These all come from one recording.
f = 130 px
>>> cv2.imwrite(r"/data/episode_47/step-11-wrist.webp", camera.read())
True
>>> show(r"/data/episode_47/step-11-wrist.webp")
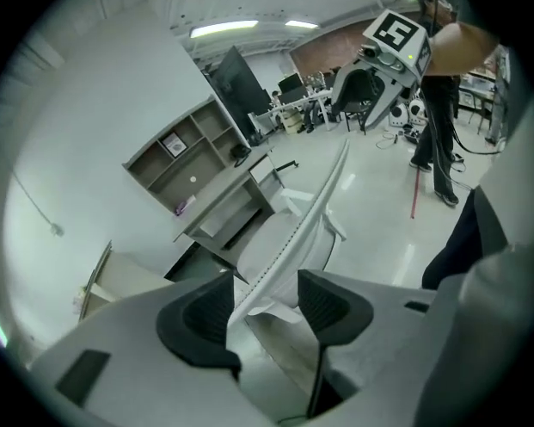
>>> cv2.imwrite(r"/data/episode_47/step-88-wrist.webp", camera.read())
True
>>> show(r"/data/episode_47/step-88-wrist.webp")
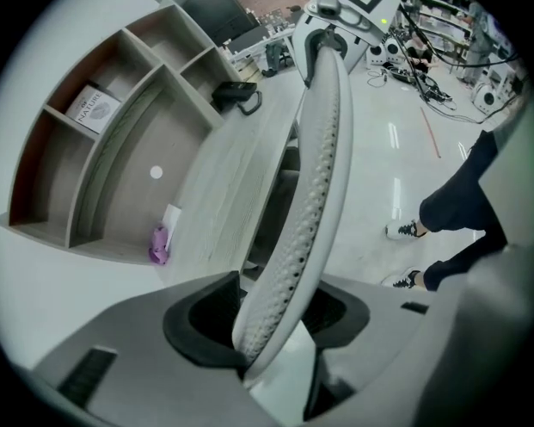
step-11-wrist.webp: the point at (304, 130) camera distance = 2797 mm
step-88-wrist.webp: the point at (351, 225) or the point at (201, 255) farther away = the point at (351, 225)
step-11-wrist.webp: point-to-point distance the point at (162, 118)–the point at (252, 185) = 962 mm
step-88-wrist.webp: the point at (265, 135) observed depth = 339 mm
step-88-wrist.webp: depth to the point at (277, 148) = 306 mm
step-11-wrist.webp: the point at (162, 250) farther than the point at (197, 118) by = 215 mm
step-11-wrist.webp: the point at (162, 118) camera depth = 730 mm
